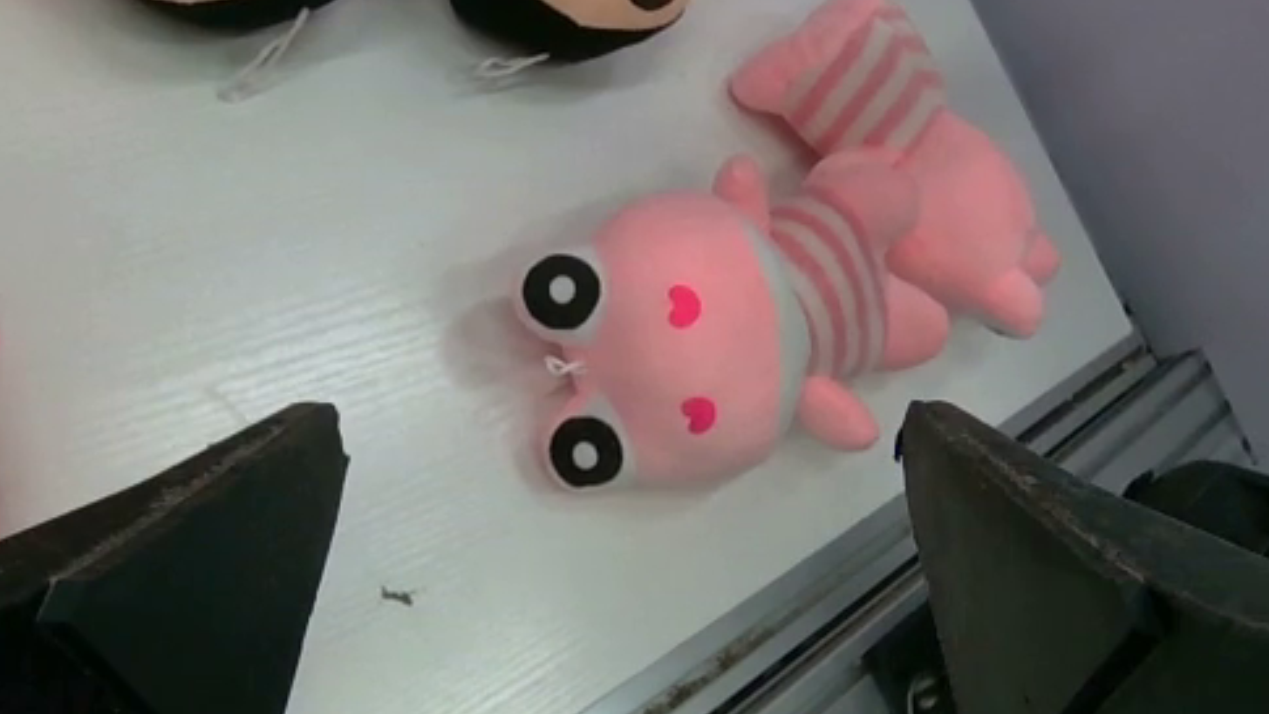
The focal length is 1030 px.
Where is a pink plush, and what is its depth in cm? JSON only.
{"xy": [854, 82], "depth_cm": 50.0}
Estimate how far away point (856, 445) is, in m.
0.441
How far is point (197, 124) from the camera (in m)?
0.372
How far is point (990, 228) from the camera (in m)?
0.499
